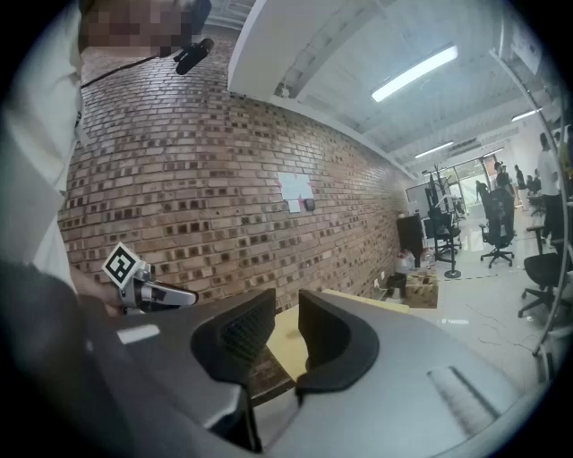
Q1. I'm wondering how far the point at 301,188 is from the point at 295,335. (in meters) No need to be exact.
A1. 0.96 m

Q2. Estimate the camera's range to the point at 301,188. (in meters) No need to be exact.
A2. 1.04 m

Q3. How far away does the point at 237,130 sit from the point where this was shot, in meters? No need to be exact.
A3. 0.84 m

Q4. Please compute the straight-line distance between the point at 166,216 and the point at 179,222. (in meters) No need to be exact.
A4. 0.08 m

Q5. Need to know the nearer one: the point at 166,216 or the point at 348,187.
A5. the point at 166,216

